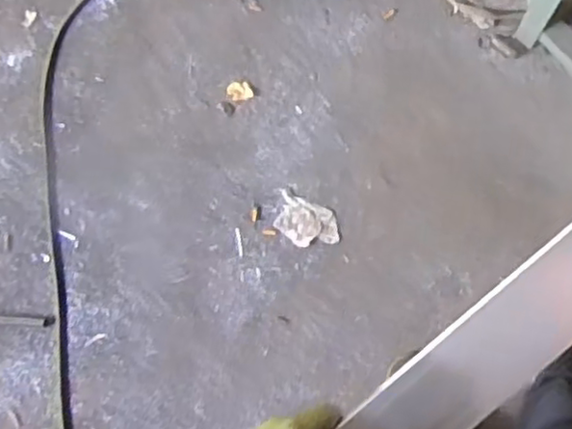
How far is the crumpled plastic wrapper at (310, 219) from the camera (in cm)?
142.4
